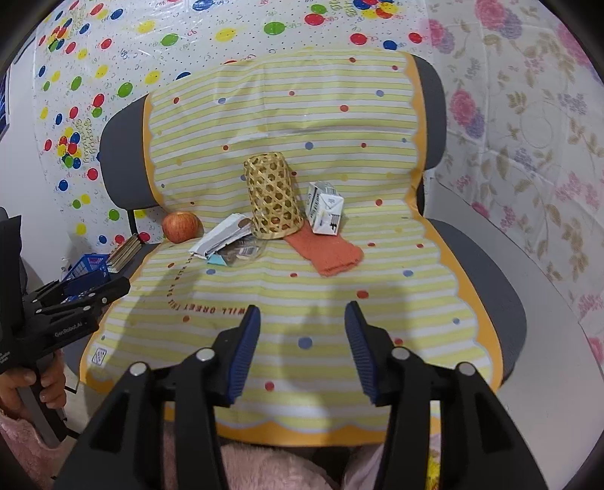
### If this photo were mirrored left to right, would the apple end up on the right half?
yes

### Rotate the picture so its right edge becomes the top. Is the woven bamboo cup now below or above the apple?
above

